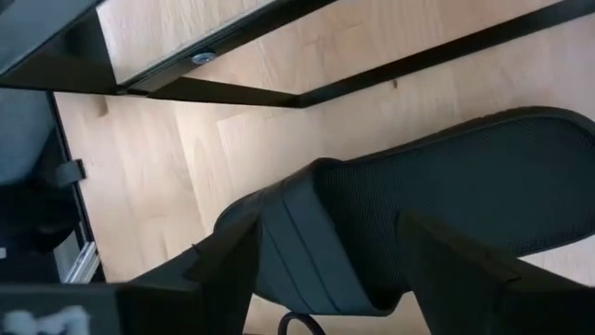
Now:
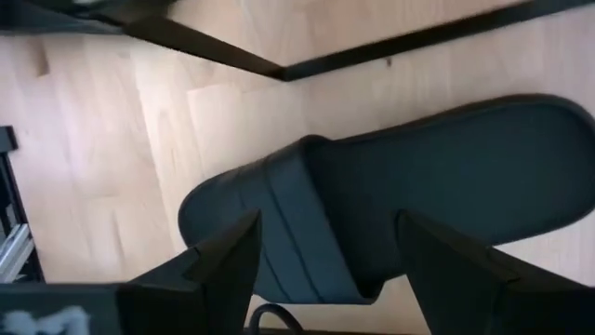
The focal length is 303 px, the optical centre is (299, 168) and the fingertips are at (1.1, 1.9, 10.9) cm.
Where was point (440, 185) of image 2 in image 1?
[448, 200]
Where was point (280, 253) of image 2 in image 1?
[299, 267]
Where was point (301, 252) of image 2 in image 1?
[317, 266]
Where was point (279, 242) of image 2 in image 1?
[297, 257]
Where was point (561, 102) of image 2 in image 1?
[565, 114]
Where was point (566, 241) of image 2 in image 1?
[591, 256]
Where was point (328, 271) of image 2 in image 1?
[342, 284]
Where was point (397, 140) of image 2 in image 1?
[403, 158]
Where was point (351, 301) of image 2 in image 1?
[366, 312]
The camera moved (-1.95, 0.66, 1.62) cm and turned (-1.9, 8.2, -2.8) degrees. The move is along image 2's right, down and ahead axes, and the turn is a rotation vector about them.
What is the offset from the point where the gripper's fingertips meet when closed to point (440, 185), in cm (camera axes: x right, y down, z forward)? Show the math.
Match in image 1: (448, 200)
Lens distortion: small
With the camera's turn undone = (448, 200) rotated by (1.9, -8.2, 2.8) degrees = (396, 194)
Shift in x = 396 − 440 = -44 px
Pixels from centre = 396 − 299 = 97 px
Depth = (focal length × move right − pixels from centre × move ahead) / shift = (303 × (-1.95) − 97 × 1.62) / (-44) = (-590.85 − 157.14) / (-44) = -747.99 / (-44) = 17.0 cm
Right of the camera = (x − centre x) × depth / focal length = (440 − 299) × 17.0 / 303 = 7.9 cm
Down from the camera = (y − centre y) × depth / focal length = (185 − 168) × 17.0 / 303 = 1.0 cm
From the fingertips = (right, down, depth) − fingertips = (7.9, 1.0, 17.0) − (1.1, 1.9, 10.9) = (6.8, -0.9, 6.1) cm
Would closing now pinch that exact spot? no
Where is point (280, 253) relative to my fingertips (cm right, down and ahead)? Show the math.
Match in image 1: (299, 267)
Lens distortion: small
With the camera's turn undone = (299, 267) rotated by (1.9, -8.2, 2.8) degrees = (251, 256)
Shift in x = 251 − 280 = -29 px
Pixels from centre = 251 − 299 = -48 px
Depth = (focal length × move right − pixels from centre × move ahead) / shift = (303 × (-1.95) − (-48) × 1.62) / (-29) = (-590.85 − (-77.76)) / (-29) = -513.09 / (-29) = 17.7 cm
Right of the camera = (x − centre x) × depth / focal length = (280 − 299) × 17.7 / 303 = -1.1 cm
Down from the camera = (y − centre y) × depth / focal length = (253 − 168) × 17.7 / 303 = 5.0 cm
From the fingertips = (right, down, depth) − fingertips = (-1.1, 5.0, 17.7) − (1.1, 1.9, 10.9) = (-2.2, 3.1, 6.8) cm
Would closing now pinch that exact spot? no
